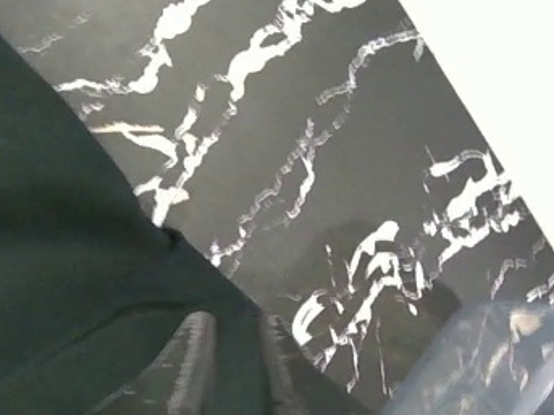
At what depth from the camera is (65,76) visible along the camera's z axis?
221 mm

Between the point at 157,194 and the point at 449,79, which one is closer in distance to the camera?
the point at 157,194

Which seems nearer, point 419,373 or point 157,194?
point 157,194

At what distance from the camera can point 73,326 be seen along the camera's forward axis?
0.760ft

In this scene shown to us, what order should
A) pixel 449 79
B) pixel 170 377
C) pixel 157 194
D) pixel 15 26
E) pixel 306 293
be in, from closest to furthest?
pixel 170 377
pixel 15 26
pixel 157 194
pixel 306 293
pixel 449 79

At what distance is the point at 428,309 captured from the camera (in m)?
0.325

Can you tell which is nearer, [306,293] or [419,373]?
[306,293]

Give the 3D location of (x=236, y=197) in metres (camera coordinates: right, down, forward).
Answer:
(-0.017, -0.004, 0.261)

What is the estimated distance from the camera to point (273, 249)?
27.3 centimetres

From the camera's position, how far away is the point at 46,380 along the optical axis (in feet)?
0.747

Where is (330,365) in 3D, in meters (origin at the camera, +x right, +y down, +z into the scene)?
(0.025, 0.075, 0.296)

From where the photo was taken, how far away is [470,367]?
0.313 meters

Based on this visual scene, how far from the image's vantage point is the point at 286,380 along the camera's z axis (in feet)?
0.330

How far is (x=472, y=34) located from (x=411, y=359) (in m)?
0.158

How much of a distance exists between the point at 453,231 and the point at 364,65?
100 millimetres

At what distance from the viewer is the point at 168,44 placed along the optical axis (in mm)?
240

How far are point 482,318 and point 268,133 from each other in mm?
156

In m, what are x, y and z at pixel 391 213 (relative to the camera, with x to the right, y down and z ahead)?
(0.054, 0.003, 0.305)

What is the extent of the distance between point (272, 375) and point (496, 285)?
0.899 ft

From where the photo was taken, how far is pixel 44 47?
216 millimetres

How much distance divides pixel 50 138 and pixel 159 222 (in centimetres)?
5.2

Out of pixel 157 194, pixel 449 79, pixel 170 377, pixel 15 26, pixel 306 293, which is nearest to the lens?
pixel 170 377
